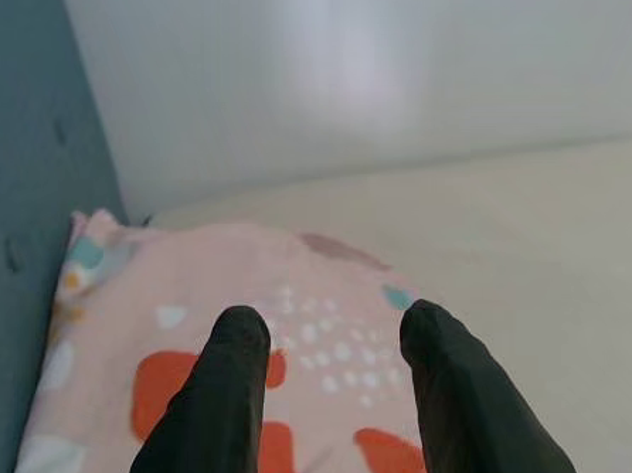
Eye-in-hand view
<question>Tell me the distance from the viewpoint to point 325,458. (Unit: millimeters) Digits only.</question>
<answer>360</answer>
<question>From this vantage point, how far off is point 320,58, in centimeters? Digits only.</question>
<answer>84.4</answer>
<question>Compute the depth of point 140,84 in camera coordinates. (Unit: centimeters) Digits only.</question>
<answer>80.6</answer>
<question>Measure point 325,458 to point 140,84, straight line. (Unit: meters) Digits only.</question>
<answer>0.624</answer>
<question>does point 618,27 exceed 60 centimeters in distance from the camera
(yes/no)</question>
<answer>Yes.</answer>
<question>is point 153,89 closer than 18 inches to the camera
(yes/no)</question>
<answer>No.</answer>
